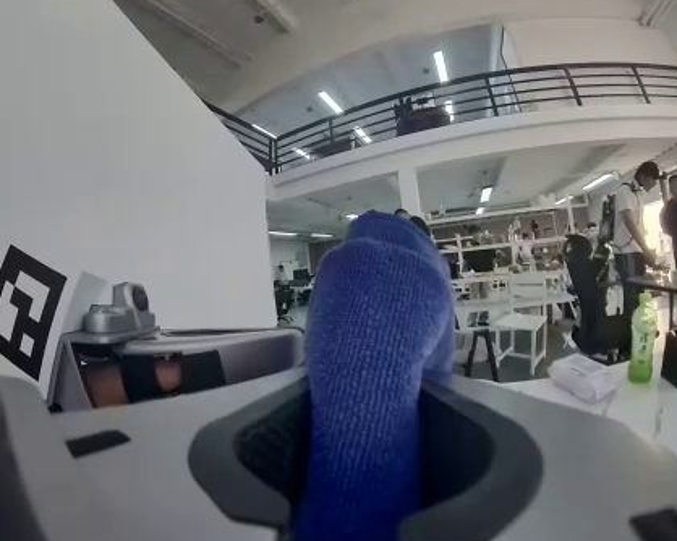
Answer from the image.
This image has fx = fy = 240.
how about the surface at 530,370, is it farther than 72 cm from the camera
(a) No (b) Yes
b
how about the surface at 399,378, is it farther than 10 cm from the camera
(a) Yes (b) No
a
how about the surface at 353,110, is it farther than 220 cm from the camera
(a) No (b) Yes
b
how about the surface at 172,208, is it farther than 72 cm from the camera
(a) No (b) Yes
b
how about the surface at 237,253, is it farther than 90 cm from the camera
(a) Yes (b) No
a
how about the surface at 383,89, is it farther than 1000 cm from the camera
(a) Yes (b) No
b
